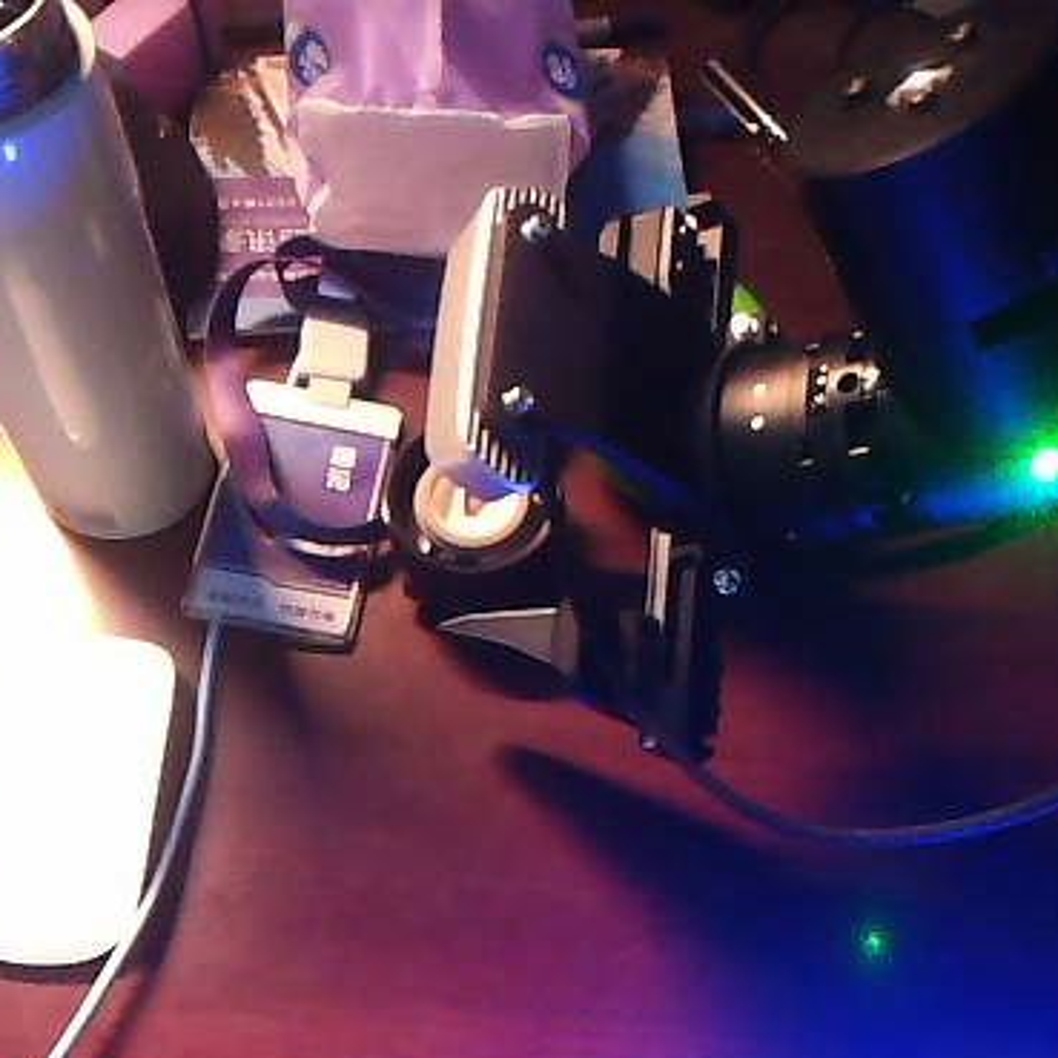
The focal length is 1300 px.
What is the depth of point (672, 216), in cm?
37.2
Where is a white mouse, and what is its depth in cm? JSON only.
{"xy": [55, 815], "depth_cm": 41.7}
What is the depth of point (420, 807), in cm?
43.9
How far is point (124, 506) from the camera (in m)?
0.46
